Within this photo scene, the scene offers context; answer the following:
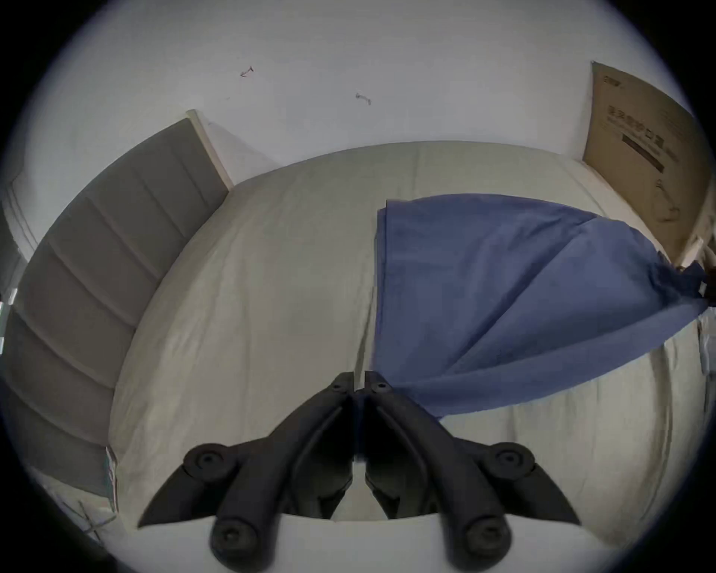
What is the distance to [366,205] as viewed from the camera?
0.36m

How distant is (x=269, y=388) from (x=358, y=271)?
0.17 meters

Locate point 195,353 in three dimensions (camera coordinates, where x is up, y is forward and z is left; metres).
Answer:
(-0.098, 0.243, 0.240)

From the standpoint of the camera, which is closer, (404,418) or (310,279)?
(404,418)

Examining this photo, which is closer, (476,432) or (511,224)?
(476,432)

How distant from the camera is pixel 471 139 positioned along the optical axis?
1.760 ft

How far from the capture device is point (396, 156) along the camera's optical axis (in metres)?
0.49

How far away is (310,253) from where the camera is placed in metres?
0.31

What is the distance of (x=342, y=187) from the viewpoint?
429 millimetres

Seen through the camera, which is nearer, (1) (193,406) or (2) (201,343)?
(1) (193,406)

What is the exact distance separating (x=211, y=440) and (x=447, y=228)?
0.40m

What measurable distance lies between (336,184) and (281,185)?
19.6 centimetres

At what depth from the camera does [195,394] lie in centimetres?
20.4

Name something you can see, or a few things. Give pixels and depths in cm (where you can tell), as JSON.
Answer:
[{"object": "grey padded headboard", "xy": [97, 272]}, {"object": "shirt", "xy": [503, 294], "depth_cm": 20.1}]

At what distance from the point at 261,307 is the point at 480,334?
266 mm

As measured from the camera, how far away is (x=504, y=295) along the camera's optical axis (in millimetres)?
201

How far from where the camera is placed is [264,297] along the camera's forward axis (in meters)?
0.28

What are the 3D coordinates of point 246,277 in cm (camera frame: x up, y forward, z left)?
(1.6, 31.2, 18.0)
